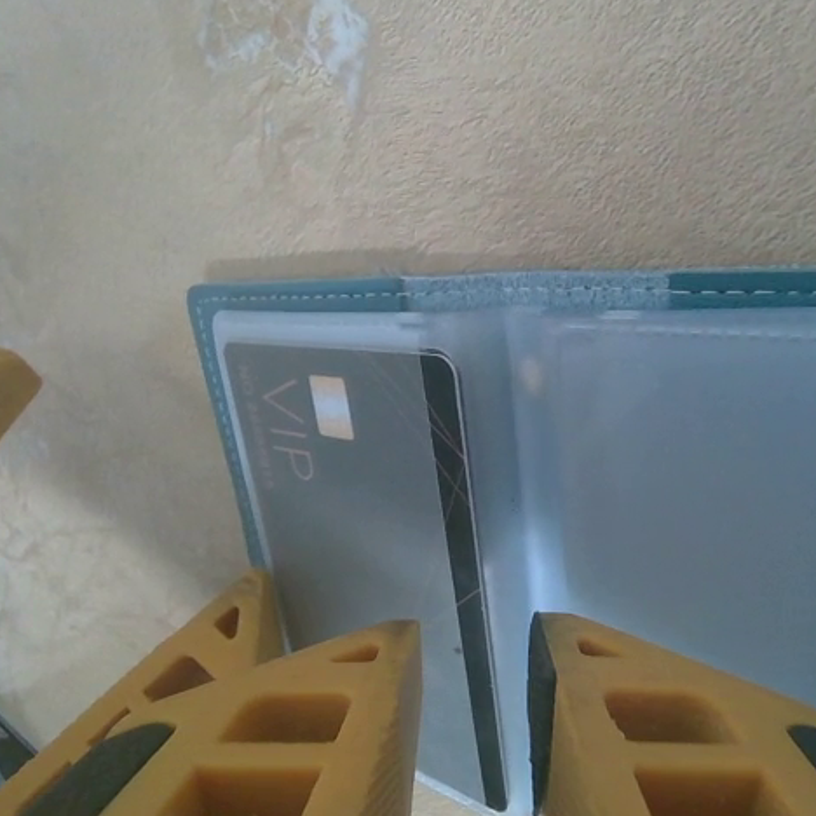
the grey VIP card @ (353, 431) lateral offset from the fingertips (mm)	left 22
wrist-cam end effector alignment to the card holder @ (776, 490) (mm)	right 37, up 24
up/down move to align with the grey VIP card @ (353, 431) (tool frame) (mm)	up 16
